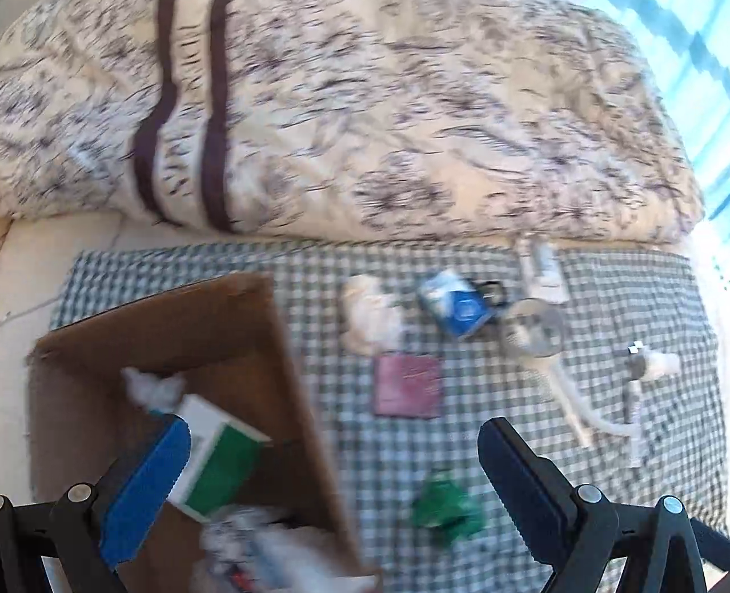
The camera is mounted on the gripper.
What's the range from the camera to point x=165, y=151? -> 334 millimeters
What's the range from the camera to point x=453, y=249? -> 432 millimeters
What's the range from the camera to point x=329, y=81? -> 441 millimeters
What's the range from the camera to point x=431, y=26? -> 441 millimeters
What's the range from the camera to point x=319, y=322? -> 382 millimeters
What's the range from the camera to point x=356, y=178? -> 384 millimeters
